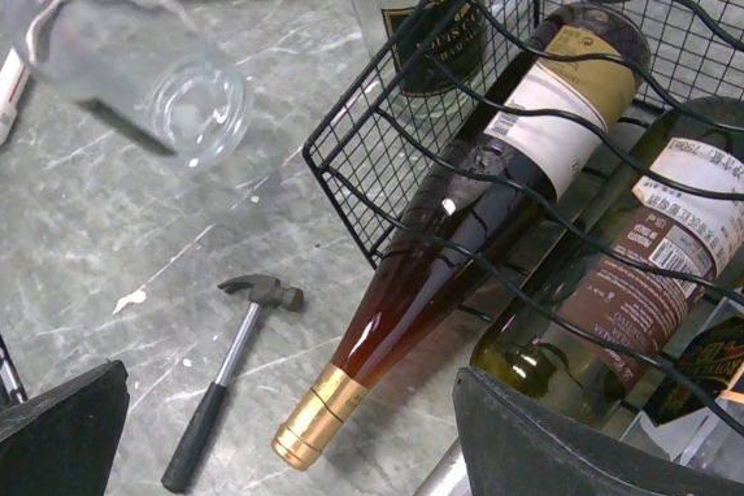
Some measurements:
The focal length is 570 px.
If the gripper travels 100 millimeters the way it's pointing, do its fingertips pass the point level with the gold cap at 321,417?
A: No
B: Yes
B
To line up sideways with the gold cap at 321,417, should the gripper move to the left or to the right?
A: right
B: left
A
